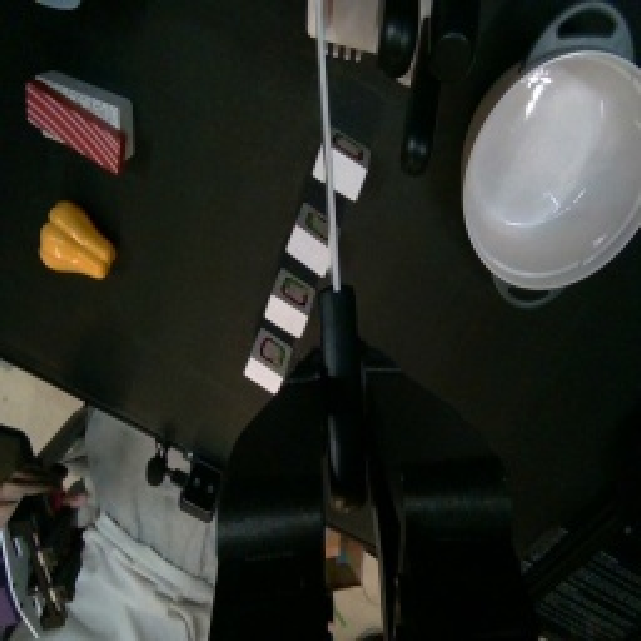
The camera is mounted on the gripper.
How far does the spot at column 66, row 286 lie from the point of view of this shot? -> 42.4 cm
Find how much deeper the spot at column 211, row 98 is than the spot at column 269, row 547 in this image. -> 24.1 cm
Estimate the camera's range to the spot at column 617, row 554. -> 44.6 cm
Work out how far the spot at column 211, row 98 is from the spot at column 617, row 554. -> 55.8 cm
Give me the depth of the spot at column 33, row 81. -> 30.6 cm
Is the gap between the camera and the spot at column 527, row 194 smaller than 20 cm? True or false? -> false
